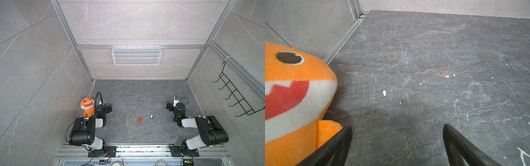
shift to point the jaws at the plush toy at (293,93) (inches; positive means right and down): [-4.2, -1.2]
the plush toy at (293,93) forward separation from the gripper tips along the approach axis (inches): 0.8
